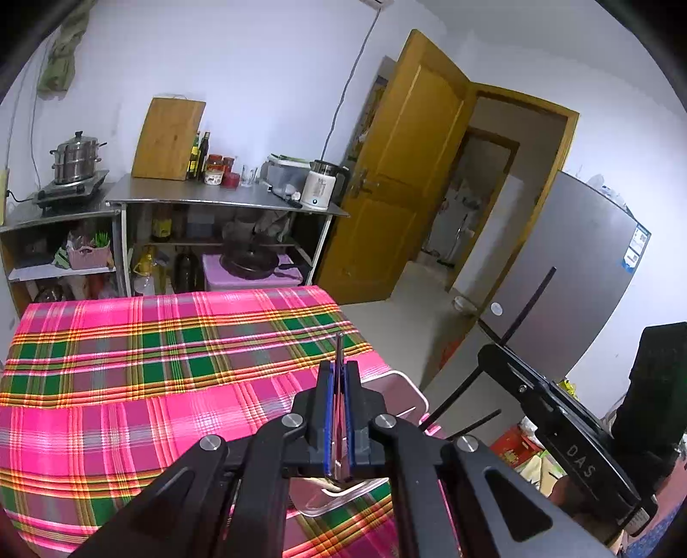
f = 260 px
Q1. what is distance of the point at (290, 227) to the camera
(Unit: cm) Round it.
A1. approx. 170 cm

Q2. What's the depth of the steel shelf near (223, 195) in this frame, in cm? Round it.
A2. approx. 106 cm

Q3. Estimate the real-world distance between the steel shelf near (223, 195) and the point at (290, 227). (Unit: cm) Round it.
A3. approx. 68 cm

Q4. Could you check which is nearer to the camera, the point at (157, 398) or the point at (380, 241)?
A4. the point at (157, 398)

